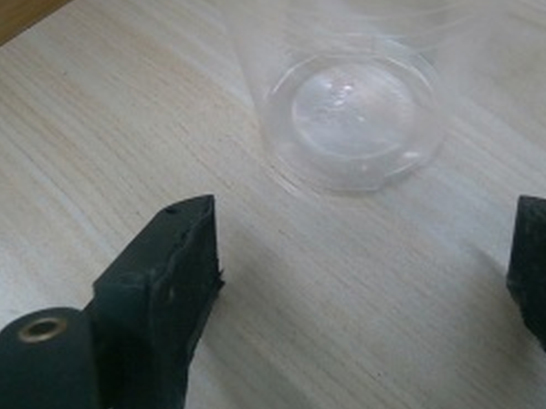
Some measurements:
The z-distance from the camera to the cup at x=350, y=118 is 12 cm.
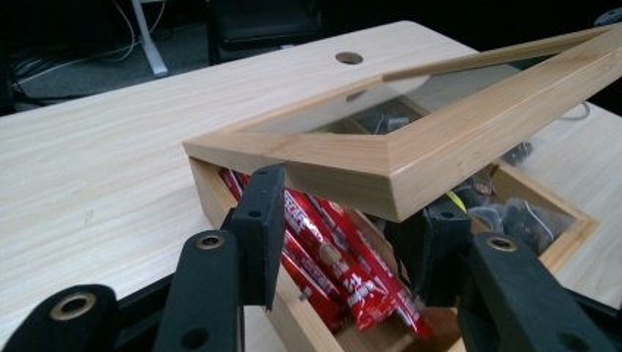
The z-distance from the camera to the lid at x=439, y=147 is 8 cm.
